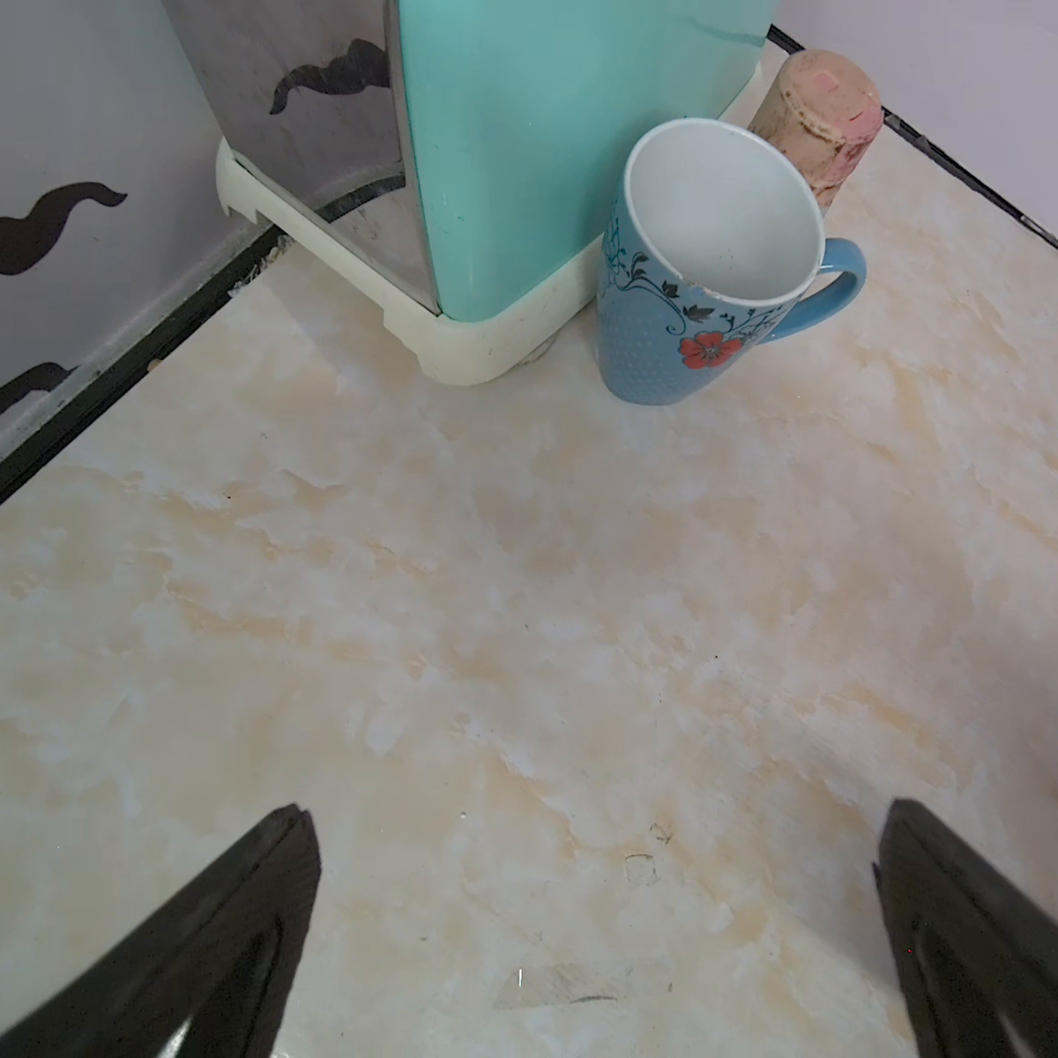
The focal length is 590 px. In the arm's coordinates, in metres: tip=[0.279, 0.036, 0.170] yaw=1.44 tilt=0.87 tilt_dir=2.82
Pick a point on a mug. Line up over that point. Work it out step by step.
Mug: pixel (714, 244)
Spot straight below the gripper: (503, 792)
Offset right in the picture ≈ 0.078 m
Offset up in the picture ≈ 0.213 m
Picture right, in the arm's axes = (cos(yaw), sin(yaw)) = (cos(1.44), sin(1.44)) = (0.130, 0.991)
Picture up, in the arm's axes = (-sin(yaw), cos(yaw)) = (-0.991, 0.130)
Move = offset right × picture right + offset up × picture up = 0.078 × (0.130, 0.991) + 0.213 × (-0.991, 0.130) = (-0.201, 0.105) m
New position = tip + move = (0.279, 0.036) + (-0.201, 0.105) = (0.078, 0.141) m
Length of the move = √((-0.201)² + 0.105²) = 0.227 m
Lined up before moving (within 0.02 m)? 0.227 ≥ 0.02, so no
